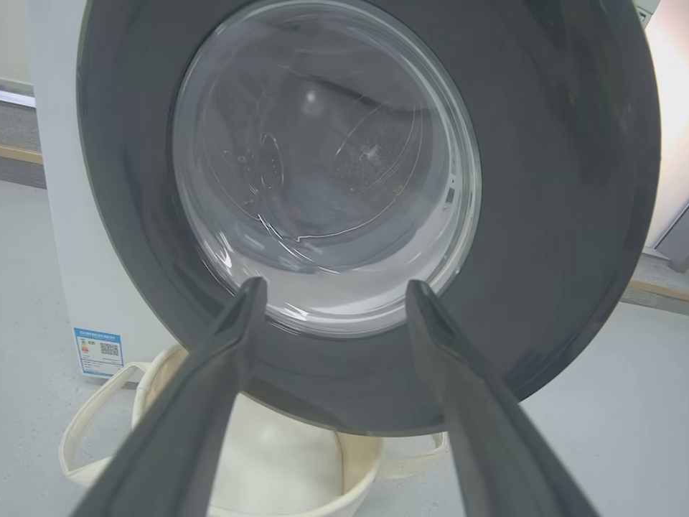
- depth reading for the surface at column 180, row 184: 37.4 centimeters
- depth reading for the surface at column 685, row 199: 138.4 centimeters
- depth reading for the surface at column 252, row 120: 37.1 centimeters
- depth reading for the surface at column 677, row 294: 128.6 centimeters
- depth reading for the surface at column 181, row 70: 31.1 centimeters
